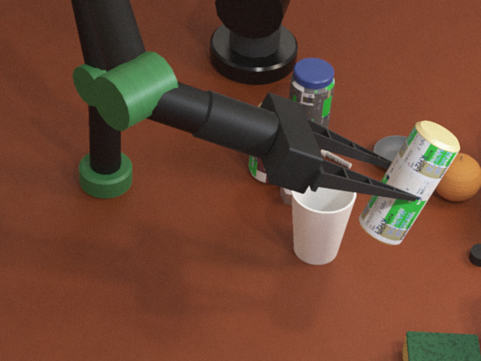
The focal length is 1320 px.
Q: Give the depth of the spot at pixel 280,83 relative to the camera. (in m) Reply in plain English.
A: The camera is separated from the spot at pixel 280,83 by 2.11 m.
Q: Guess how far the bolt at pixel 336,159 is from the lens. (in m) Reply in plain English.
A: From the lens, the bolt at pixel 336,159 is about 1.97 m away.
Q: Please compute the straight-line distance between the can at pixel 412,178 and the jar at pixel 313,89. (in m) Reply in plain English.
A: The real-world distance between the can at pixel 412,178 and the jar at pixel 313,89 is approximately 0.57 m.
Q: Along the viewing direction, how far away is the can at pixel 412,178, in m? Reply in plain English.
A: From the lens, the can at pixel 412,178 is about 1.38 m away.
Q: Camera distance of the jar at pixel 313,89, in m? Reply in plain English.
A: From the viewpoint of this photo, the jar at pixel 313,89 is 1.93 m away.
